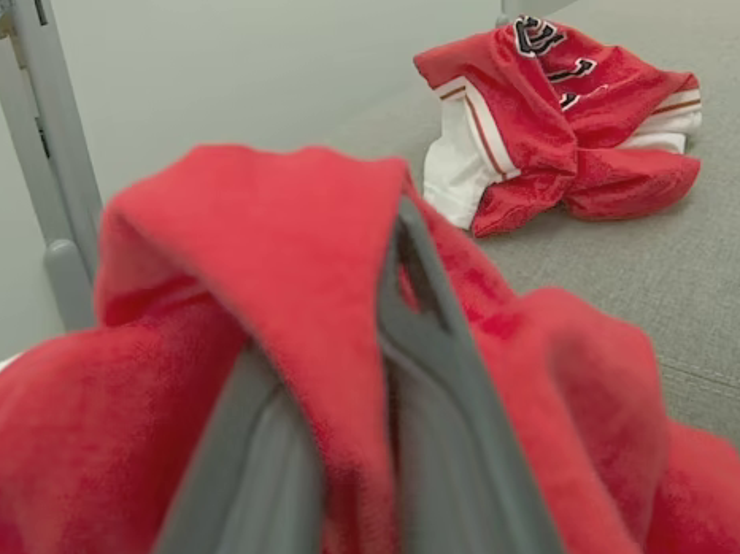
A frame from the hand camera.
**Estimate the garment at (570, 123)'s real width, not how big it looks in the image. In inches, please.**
5.1 in

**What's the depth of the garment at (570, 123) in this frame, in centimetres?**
52.0 cm

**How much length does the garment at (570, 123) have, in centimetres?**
18.5 cm

